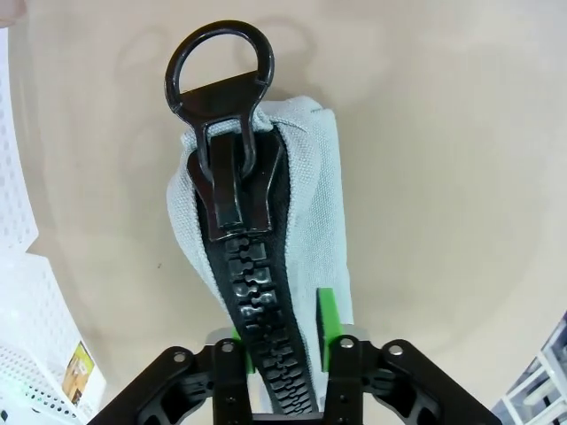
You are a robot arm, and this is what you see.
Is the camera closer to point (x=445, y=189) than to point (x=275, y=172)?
Nope
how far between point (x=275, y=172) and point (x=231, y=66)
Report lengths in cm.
8.6 centimetres
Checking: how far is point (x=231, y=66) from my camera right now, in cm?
15.2 centimetres
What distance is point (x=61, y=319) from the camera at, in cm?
23.7 centimetres
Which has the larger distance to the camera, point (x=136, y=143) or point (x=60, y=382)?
Point (x=60, y=382)
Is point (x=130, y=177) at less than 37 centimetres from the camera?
Yep
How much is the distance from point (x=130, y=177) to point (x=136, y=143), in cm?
2.4 centimetres
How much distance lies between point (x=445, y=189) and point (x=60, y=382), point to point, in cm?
34.4 centimetres
